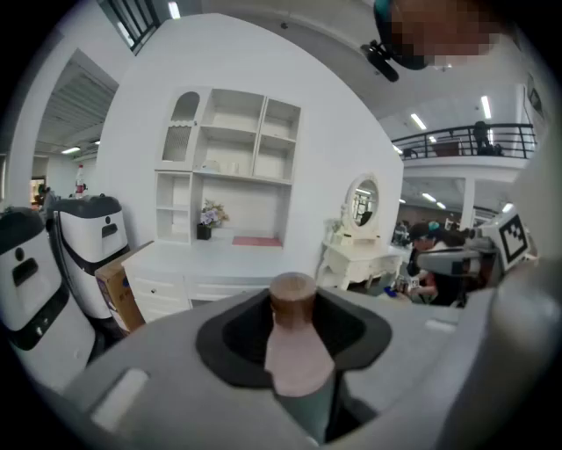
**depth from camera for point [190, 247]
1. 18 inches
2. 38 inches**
2

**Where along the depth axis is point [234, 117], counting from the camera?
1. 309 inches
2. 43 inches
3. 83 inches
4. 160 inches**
2

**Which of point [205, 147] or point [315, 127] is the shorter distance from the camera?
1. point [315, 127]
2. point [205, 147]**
2

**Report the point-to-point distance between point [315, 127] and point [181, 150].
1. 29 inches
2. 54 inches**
2

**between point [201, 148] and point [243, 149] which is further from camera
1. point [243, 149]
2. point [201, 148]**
1

